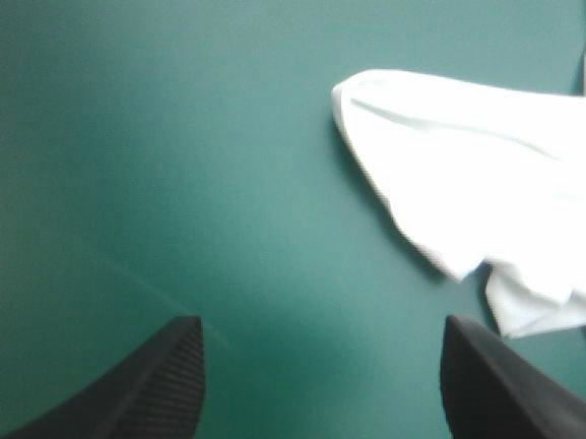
**whats the distance to the white cloth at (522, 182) from the gripper fingers
Answer in millimetres. Return JSON.**
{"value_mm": 208}

